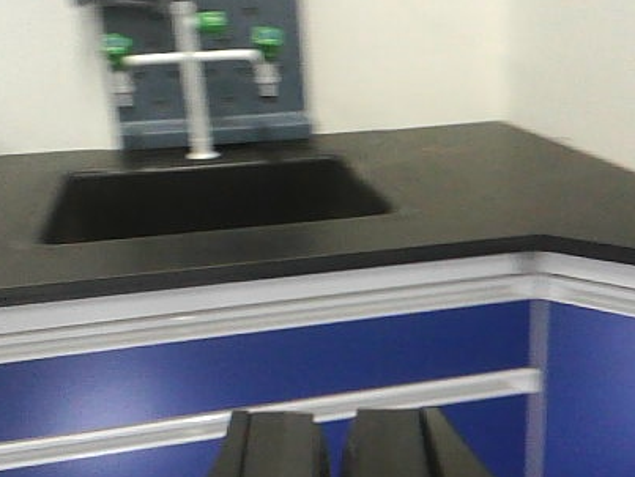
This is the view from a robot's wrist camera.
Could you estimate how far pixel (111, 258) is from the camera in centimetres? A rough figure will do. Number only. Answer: 96
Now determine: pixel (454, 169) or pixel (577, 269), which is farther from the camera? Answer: pixel (454, 169)
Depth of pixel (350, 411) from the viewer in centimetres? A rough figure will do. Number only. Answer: 100
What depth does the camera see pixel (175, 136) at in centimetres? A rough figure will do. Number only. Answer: 155
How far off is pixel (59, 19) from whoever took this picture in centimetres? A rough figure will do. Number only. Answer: 152
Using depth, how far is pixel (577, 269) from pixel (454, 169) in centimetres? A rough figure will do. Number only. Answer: 38
